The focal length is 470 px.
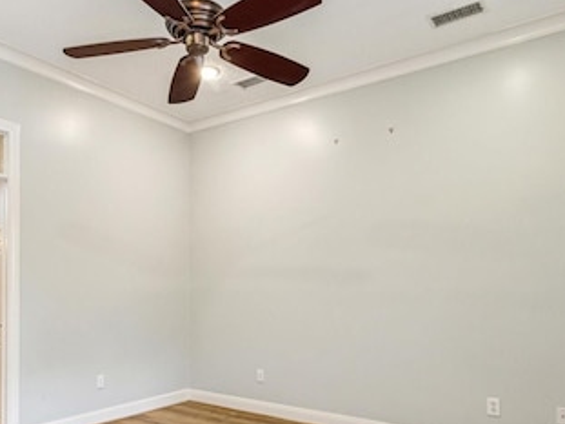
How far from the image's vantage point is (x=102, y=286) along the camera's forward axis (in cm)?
416

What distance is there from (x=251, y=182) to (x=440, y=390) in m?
2.57

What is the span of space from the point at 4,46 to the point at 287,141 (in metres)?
2.48

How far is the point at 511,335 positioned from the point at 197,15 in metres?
2.91

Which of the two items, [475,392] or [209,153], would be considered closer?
[475,392]

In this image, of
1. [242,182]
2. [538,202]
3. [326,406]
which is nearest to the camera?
[538,202]

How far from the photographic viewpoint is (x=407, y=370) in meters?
3.74

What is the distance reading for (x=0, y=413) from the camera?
345 centimetres

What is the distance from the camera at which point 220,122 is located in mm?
5126

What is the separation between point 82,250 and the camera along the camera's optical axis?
4029 mm

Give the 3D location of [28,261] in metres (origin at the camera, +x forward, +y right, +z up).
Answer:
(3.57, -2.04, -0.39)

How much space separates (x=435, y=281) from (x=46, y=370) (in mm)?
3184

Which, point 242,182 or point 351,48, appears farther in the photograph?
point 242,182

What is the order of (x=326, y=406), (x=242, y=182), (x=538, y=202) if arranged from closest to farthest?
(x=538, y=202) → (x=326, y=406) → (x=242, y=182)

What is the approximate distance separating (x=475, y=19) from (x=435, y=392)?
8.77 feet

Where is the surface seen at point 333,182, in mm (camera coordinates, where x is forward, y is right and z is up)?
(4350, 435, 234)

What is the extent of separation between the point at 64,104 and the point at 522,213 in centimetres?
370

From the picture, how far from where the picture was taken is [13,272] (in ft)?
11.4

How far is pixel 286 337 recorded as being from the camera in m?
4.40

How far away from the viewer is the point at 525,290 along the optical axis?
3406 millimetres

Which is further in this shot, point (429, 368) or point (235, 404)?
point (235, 404)

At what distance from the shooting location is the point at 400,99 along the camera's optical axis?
4.11m

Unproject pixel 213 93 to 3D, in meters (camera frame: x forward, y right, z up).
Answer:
(4.56, -0.67, 1.08)
